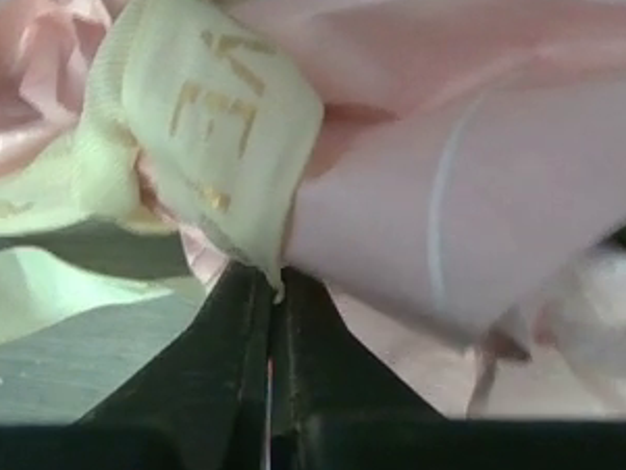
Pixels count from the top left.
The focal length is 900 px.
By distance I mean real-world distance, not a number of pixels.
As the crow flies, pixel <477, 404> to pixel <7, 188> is 8 cm.
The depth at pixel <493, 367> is 13 cm.
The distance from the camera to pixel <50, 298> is 18 cm.
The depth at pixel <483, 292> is 11 cm.
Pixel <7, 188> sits 15 cm from the camera.
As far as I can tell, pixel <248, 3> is 13 cm from the camera.
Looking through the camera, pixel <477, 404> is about 13 cm away.
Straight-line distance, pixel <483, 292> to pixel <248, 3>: 5 cm.
